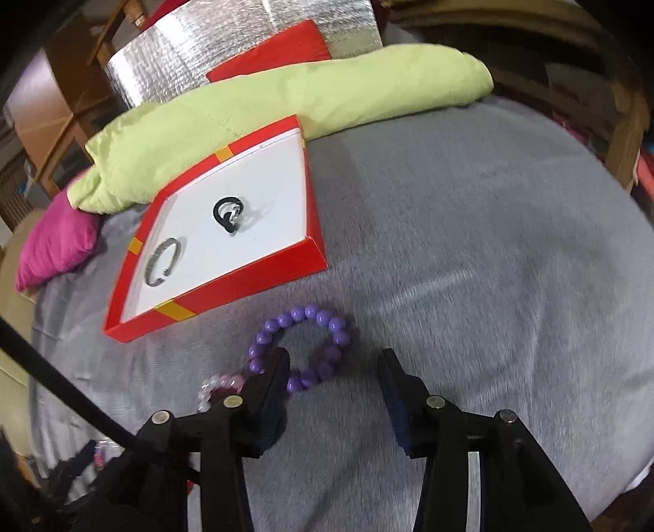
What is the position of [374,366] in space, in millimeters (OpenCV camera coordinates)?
(22, 41, 126)

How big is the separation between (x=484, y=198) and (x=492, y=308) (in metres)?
0.10

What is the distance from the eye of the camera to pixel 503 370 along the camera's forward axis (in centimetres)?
10.2

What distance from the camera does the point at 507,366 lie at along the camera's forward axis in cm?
10.2

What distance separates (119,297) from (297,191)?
0.25 m

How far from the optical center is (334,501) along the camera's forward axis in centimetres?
9.2

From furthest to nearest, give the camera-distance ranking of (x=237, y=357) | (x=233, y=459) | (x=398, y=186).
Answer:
(x=398, y=186)
(x=237, y=357)
(x=233, y=459)

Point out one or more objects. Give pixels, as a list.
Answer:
- purple bead bracelet [323,323]

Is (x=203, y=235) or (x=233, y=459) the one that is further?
(x=203, y=235)

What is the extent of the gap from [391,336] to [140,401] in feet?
0.69

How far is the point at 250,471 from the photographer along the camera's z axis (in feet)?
0.36

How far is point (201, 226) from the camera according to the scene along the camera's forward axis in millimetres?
248

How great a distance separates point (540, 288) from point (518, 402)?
0.07 metres

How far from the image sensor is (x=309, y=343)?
14.3cm

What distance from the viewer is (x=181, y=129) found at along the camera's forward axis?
0.28m

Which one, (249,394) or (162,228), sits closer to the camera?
(249,394)

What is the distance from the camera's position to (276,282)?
168 millimetres

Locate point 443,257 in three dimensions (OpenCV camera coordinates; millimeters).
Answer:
(72, -20, 149)
